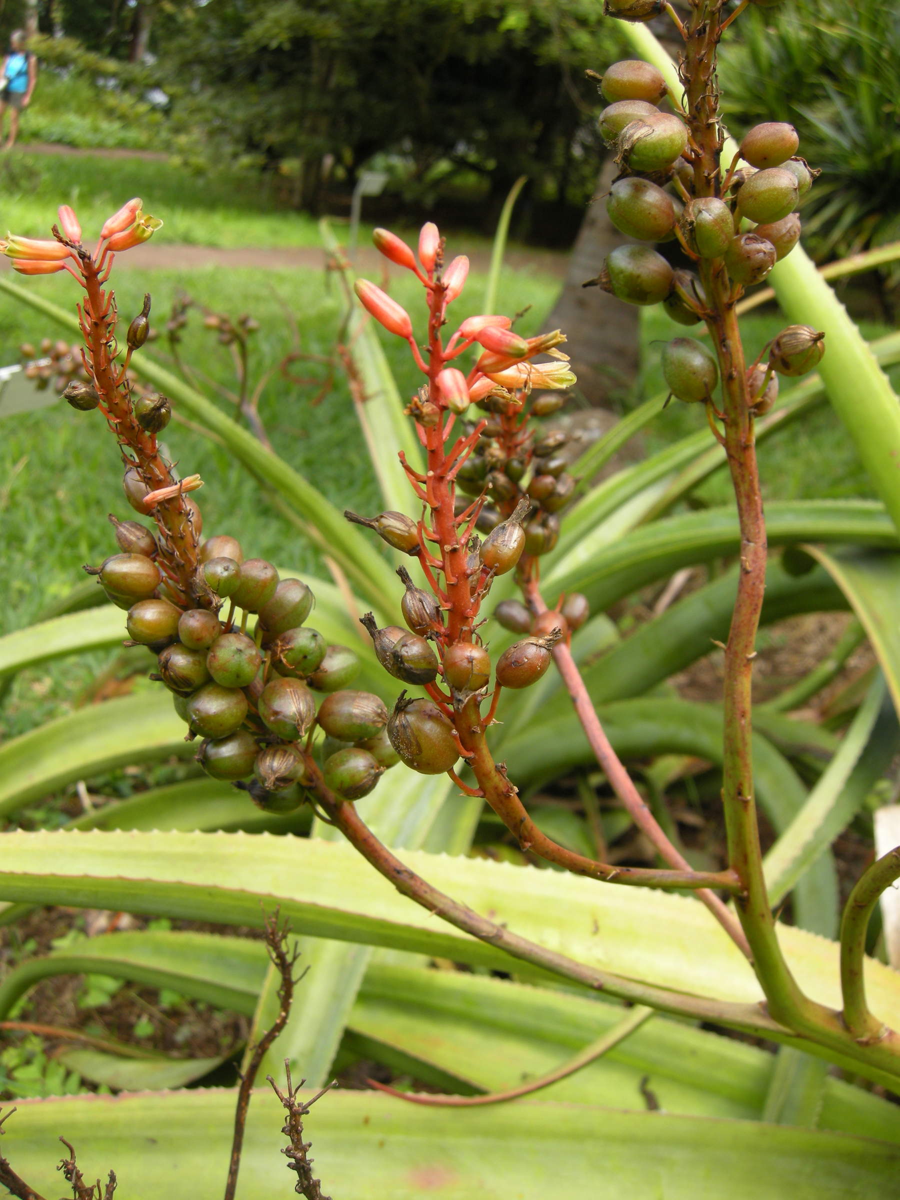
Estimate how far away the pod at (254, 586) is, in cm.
46.0
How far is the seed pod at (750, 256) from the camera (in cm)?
43.0
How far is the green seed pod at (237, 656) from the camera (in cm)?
44.2
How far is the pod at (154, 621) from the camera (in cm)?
45.5
